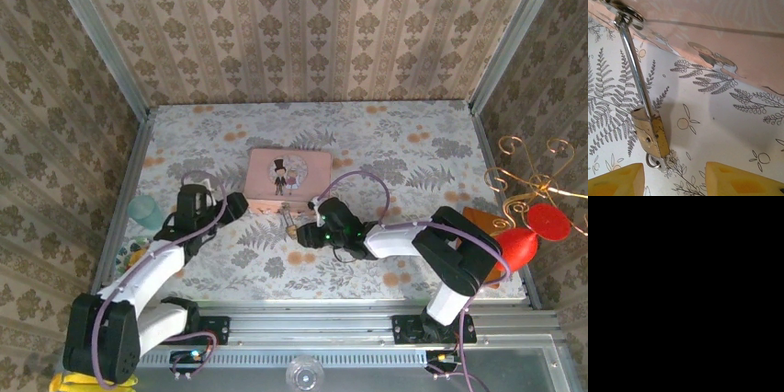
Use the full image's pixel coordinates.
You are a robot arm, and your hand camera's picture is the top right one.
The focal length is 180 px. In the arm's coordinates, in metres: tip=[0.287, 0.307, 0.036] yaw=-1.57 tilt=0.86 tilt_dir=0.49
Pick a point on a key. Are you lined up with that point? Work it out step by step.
Key: pixel (656, 162)
Going straight down, the gripper lands at: (690, 168)
Error right in the image ≈ -0.026 m
Error up in the image ≈ 0.003 m
Image right, in the arm's axes = (cos(yaw), sin(yaw)) = (cos(-1.57), sin(-1.57)) = (0.001, -1.000)
Image up, in the arm's axes = (-sin(yaw), cos(yaw)) = (1.000, 0.001)
Move = error right · image right + error up · image up = -0.026 · (0.001, -1.000) + 0.003 · (1.000, 0.001) = (0.003, 0.026) m
Target = tip + move = (0.287, 0.307) + (0.003, 0.026) = (0.290, 0.333) m
Distance to move = √(0.003² + 0.026²) = 0.026 m
Lined up (within 0.02 m)? 0.026 ≥ 0.02, so no
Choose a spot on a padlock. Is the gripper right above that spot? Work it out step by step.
Padlock: pixel (651, 133)
Going straight down, the gripper lands at: (690, 168)
Error right in the image ≈ -0.014 m
Error up in the image ≈ 0.020 m
Image right, in the arm's axes = (cos(yaw), sin(yaw)) = (cos(-1.57), sin(-1.57)) = (0.001, -1.000)
Image up, in the arm's axes = (-sin(yaw), cos(yaw)) = (1.000, 0.001)
Move = error right · image right + error up · image up = -0.014 · (0.001, -1.000) + 0.020 · (1.000, 0.001) = (0.020, 0.014) m
Target = tip + move = (0.287, 0.307) + (0.020, 0.014) = (0.307, 0.321) m
Distance to move = √(0.020² + 0.014²) = 0.024 m
Lined up (within 0.02 m)? 0.024 ≥ 0.02, so no
